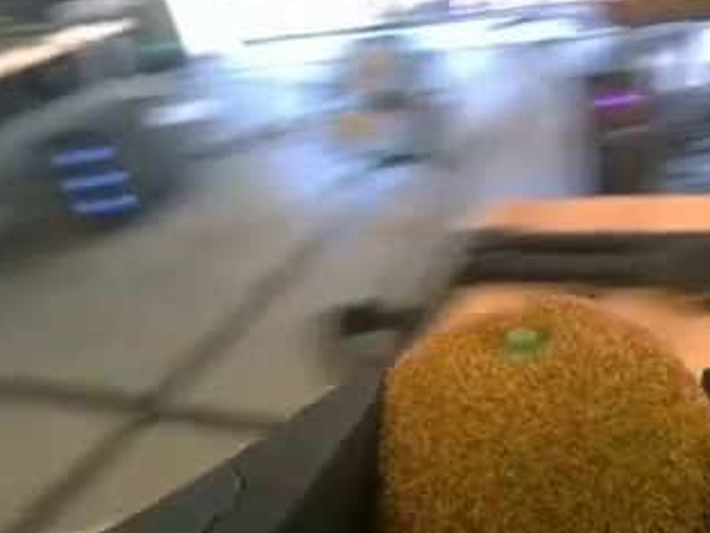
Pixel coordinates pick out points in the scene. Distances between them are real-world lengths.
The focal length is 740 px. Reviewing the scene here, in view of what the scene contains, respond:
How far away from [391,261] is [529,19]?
1.886 metres

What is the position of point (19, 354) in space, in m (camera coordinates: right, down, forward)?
(-1.184, 0.320, 2.890)

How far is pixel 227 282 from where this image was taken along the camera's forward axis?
2967 millimetres

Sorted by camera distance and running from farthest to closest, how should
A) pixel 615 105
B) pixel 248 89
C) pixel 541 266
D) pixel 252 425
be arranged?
pixel 248 89 → pixel 252 425 → pixel 615 105 → pixel 541 266

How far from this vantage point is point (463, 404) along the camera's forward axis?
0.286ft

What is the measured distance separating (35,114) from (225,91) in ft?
3.799

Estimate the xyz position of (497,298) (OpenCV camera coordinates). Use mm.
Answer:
(139, 31, 703)

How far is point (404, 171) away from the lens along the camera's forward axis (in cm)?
343.1

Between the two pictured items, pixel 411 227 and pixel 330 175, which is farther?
pixel 330 175

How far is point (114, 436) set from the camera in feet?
7.504

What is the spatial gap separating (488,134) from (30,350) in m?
2.081

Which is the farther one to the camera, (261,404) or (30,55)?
(30,55)

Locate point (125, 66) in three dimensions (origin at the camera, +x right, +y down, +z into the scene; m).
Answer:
(-1.156, -1.032, 4.075)

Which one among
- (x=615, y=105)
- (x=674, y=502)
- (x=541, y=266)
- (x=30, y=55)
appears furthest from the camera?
(x=30, y=55)

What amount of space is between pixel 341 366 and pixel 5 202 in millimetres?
3332

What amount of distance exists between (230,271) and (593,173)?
1.497m

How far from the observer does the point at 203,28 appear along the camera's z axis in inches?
178.40

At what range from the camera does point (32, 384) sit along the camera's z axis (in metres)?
2.689

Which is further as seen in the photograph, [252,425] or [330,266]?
[330,266]

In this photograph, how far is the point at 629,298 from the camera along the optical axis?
2.096 feet

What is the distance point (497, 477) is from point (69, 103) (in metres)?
3.996

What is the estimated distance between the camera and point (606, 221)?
2.459 feet

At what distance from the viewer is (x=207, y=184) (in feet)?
13.235
